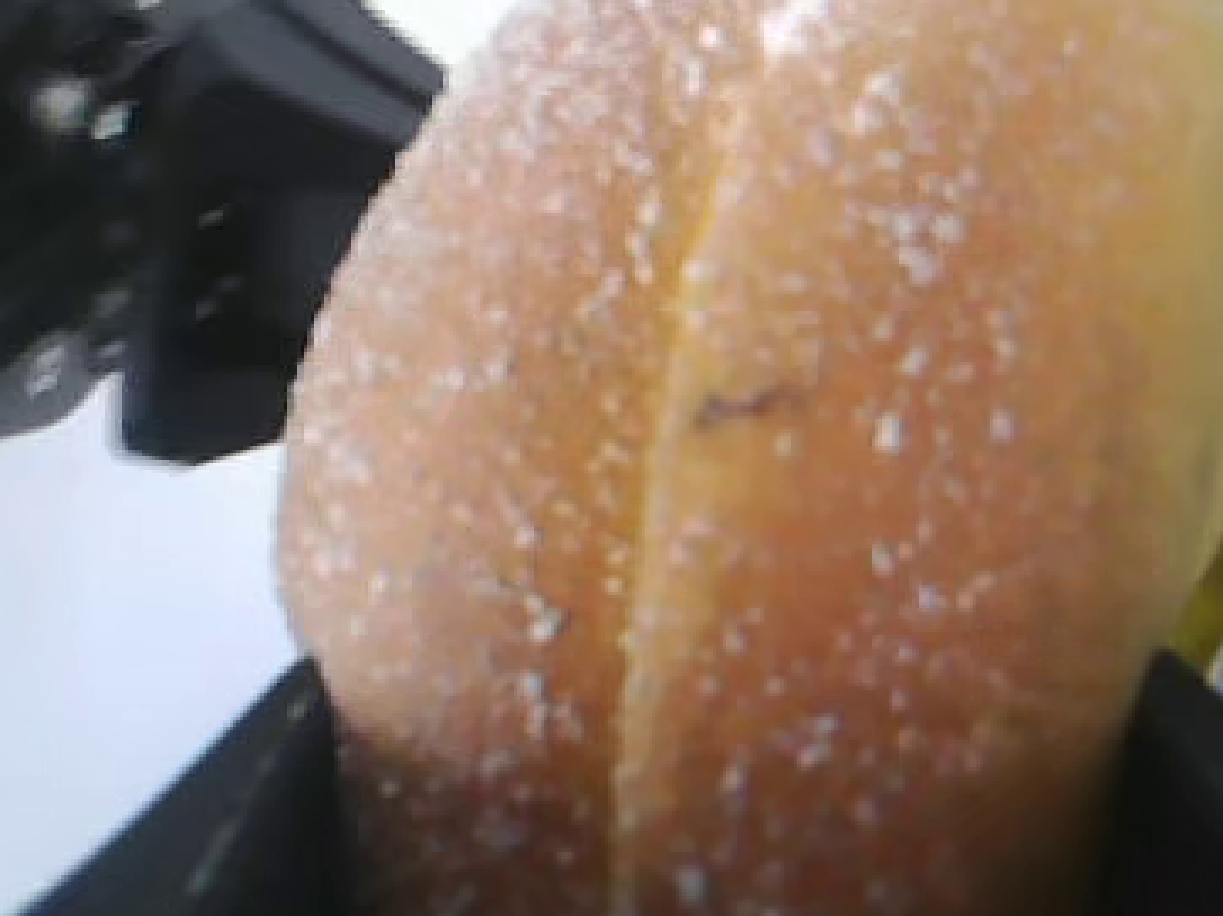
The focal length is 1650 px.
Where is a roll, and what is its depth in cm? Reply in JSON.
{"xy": [771, 441], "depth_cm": 9.3}
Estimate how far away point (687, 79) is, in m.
0.100
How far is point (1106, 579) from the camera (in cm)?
9.9
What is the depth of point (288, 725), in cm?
10.2
